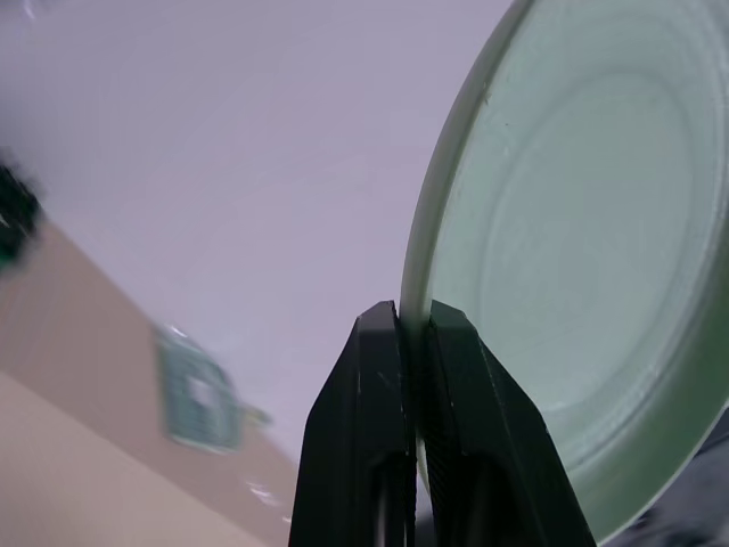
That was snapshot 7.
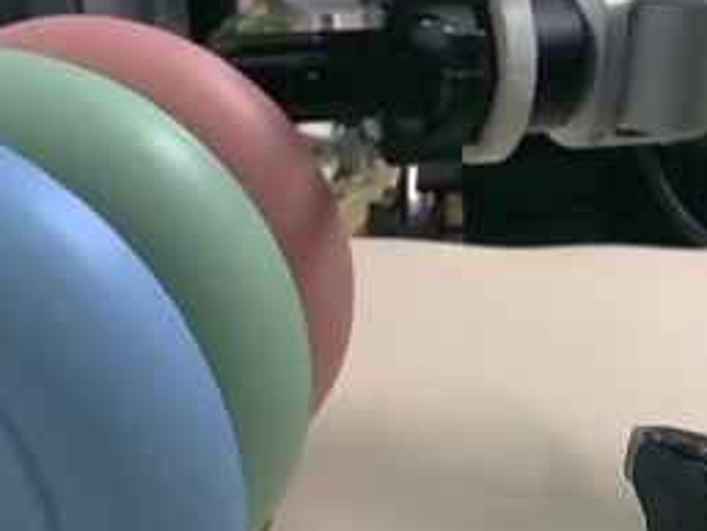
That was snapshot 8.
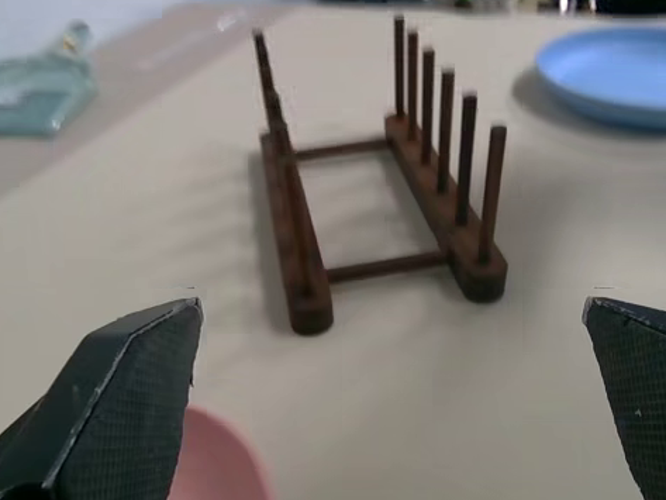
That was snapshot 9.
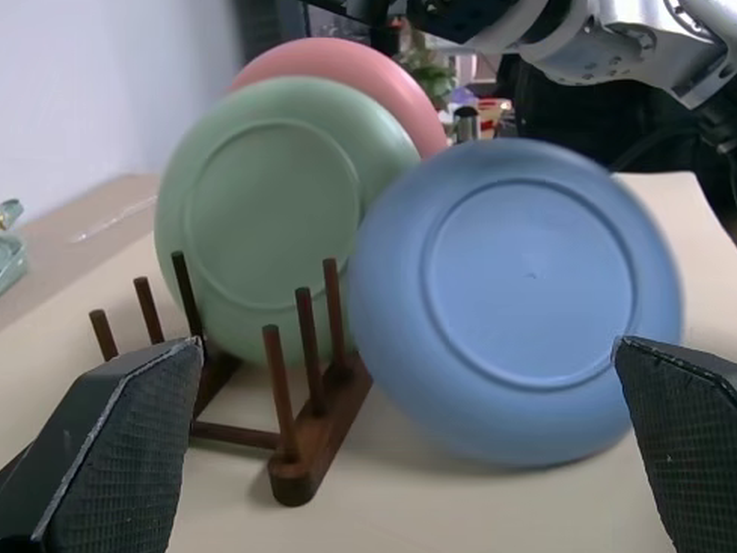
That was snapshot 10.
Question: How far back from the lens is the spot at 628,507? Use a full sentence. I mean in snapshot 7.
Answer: The spot at 628,507 has a depth from the camera of 16.5 cm.

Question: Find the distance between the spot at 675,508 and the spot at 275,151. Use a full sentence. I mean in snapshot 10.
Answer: Between the spot at 675,508 and the spot at 275,151, the distance is 32.6 cm.

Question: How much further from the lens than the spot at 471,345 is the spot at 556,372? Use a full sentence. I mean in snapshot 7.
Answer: The extra depth of the spot at 556,372 over the spot at 471,345 is 7.2 cm.

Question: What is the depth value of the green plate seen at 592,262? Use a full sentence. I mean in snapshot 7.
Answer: Along the camera's viewing axis, the green plate seen at 592,262 is 14.2 cm out.

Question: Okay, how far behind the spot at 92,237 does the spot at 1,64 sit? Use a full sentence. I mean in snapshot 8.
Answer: Measured from the camera, the spot at 1,64 sits behind the spot at 92,237 by 6.1 cm.

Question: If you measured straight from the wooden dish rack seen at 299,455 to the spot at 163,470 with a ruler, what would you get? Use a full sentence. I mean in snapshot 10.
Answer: In the real scene, the wooden dish rack seen at 299,455 and the spot at 163,470 are separated by 21.3 cm, point to point.

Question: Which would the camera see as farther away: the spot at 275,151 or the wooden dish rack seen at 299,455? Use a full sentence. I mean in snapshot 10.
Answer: Seen from the camera, of the spot at 275,151 and the wooden dish rack seen at 299,455 the further one is the spot at 275,151.

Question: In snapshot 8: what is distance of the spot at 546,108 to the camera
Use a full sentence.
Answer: The spot at 546,108 lies at roughly 39.2 cm from the camera.

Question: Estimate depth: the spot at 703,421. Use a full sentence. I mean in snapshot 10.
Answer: The distance from the camera to the spot at 703,421 is 7.6 cm.

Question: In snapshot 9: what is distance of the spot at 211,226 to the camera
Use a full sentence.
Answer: The range from the camera to the spot at 211,226 is 36.7 cm.

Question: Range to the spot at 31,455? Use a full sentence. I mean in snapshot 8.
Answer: The distance between the lens and the spot at 31,455 is 22.2 cm.

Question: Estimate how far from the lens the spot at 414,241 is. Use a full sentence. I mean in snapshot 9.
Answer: The camera is separated from the spot at 414,241 by 33.3 cm.

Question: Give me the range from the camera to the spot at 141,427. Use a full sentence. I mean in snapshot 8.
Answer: In camera coordinates, the spot at 141,427 has a depth of 22.5 cm.

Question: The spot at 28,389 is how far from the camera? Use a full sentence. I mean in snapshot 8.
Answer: The distance from the camera to the spot at 28,389 is 21.7 cm.

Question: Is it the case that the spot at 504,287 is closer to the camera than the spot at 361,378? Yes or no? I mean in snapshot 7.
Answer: No.

